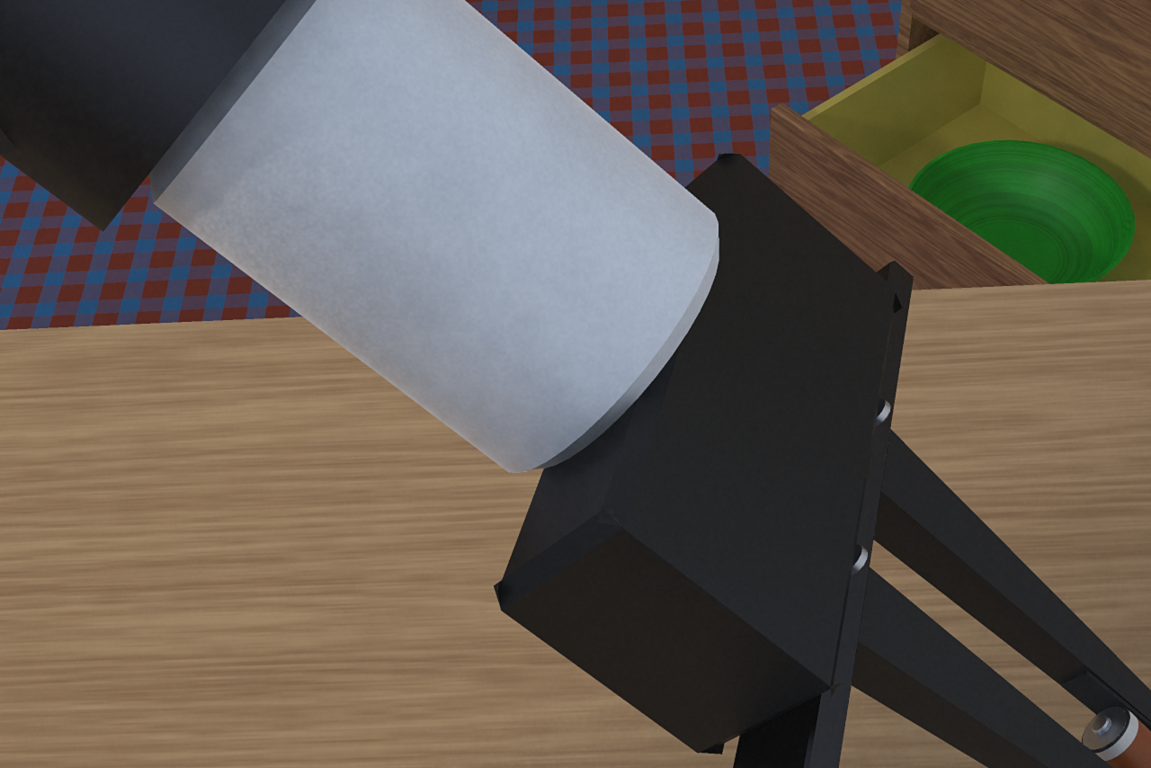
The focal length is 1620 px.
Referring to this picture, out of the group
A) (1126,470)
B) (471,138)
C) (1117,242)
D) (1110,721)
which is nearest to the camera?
(471,138)

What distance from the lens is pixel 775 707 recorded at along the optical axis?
0.228 metres

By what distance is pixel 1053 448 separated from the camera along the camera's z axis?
49.2 cm

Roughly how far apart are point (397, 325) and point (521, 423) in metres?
0.023

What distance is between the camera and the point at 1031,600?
0.285 meters

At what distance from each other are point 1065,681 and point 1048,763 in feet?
0.096

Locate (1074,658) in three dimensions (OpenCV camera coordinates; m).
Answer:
(0.088, 0.048, 0.285)

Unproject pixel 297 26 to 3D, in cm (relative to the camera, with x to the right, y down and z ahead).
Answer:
(-3.6, -4.6, 21.0)

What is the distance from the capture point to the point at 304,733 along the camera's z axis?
0.443m

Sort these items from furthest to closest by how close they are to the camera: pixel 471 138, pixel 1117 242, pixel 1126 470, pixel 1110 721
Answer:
pixel 1117 242 → pixel 1126 470 → pixel 1110 721 → pixel 471 138

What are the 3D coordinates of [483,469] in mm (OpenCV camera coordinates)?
(-28, 26, 500)

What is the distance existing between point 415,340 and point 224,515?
0.934 feet

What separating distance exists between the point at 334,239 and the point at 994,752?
135 mm

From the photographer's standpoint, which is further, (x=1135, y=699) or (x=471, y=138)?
(x=1135, y=699)

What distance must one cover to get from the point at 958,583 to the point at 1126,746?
0.041 m

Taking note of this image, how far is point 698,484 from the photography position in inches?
8.90

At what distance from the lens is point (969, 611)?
11.19 inches

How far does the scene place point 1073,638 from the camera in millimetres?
288

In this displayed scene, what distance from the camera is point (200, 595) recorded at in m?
0.475

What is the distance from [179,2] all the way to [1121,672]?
0.658ft

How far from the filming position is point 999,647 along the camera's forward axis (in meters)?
0.447

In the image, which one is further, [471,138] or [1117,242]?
[1117,242]

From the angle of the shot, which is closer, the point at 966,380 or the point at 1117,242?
the point at 966,380
